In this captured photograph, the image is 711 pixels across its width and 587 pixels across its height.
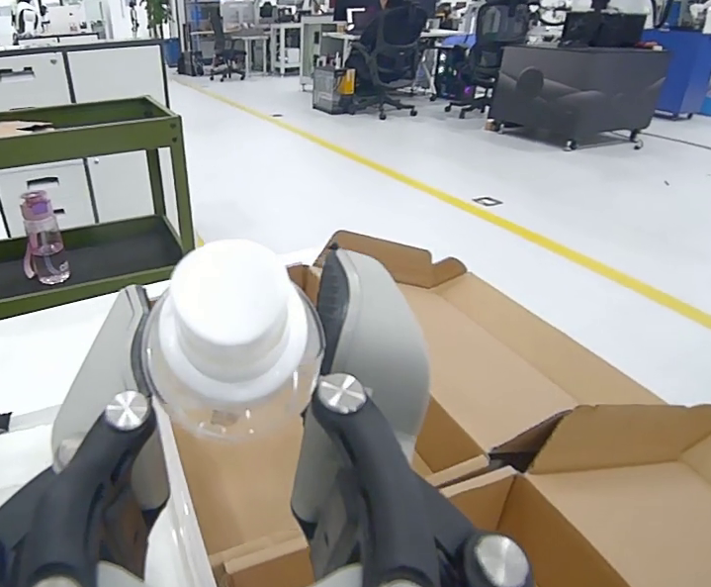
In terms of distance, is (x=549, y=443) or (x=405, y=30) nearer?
(x=549, y=443)

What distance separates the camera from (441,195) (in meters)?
2.727

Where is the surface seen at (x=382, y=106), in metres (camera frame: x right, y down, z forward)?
(0.229, -1.744, 4.521)

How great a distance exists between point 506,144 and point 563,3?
50.11 inches

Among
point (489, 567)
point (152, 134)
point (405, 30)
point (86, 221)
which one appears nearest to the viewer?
point (489, 567)

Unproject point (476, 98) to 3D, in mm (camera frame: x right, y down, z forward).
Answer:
(1096, -1809, 4639)

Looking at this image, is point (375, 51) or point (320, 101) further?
point (320, 101)

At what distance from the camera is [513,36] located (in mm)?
3968

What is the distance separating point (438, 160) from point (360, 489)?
3.382m

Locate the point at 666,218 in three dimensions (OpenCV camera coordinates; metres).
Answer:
(1.517, -0.370, 2.604)

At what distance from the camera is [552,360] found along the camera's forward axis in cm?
58.1

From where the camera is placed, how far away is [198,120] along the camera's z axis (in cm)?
420.6

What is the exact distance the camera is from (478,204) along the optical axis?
2616 mm

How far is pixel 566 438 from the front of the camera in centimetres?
36.5

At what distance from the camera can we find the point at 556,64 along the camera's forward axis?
3.525 meters

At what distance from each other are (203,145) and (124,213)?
64.64 inches

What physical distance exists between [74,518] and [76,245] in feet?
4.246

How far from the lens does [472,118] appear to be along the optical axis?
4513mm

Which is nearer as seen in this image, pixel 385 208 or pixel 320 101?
pixel 385 208

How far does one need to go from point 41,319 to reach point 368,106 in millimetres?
4489

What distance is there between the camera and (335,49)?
4.540 m

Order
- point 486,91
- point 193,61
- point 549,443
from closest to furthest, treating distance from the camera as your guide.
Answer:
point 549,443, point 486,91, point 193,61
